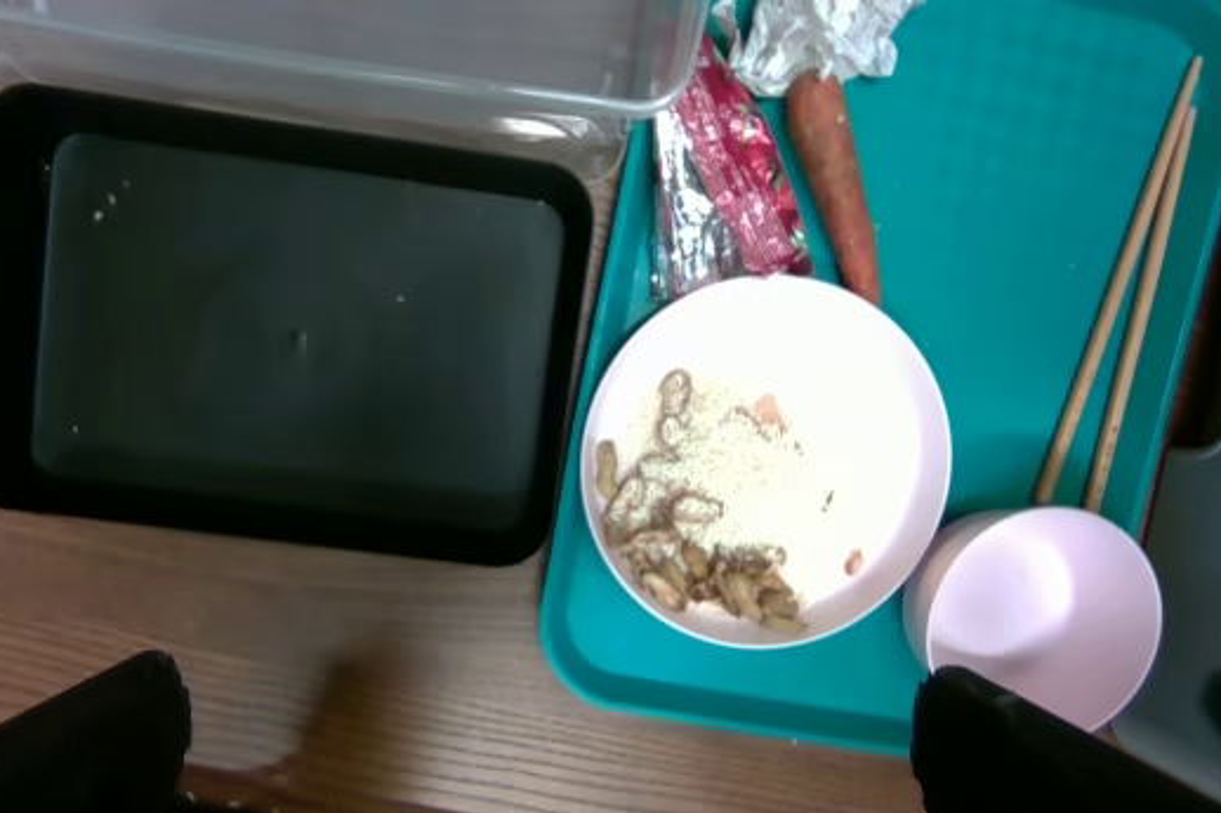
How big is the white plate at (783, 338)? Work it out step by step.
Real span ≈ 18.4 cm
Edge pixels: (764, 279), (764, 646)
Apparent span = 646 - 279 = 367 px
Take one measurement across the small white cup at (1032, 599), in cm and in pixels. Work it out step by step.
Real span ≈ 11.6 cm
Edge pixels: (924, 558), (1155, 646)
Apparent span = sqrt((1155 - 924)^2 + (646 - 558)^2) = 247 px
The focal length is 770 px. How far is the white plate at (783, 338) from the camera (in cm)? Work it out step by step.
Distance from the camera = focal length * real span / apparent span = 770 * 18.4 / 367 = 38.6 cm
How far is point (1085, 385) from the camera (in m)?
0.403
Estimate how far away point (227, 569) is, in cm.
38.7
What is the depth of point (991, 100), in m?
0.387
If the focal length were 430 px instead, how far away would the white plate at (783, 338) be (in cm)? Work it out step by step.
Distance from the camera = focal length * real span / apparent span = 430 * 18.4 / 367 = 21.6 cm
